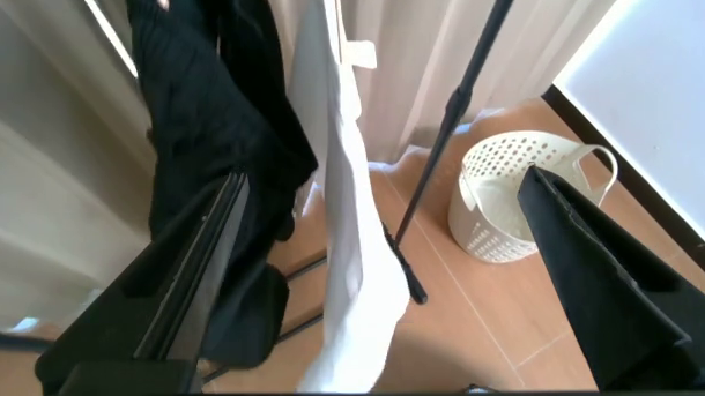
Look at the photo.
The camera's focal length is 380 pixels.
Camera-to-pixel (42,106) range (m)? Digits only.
0.627
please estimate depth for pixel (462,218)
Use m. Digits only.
1.178
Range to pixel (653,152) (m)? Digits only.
1.333
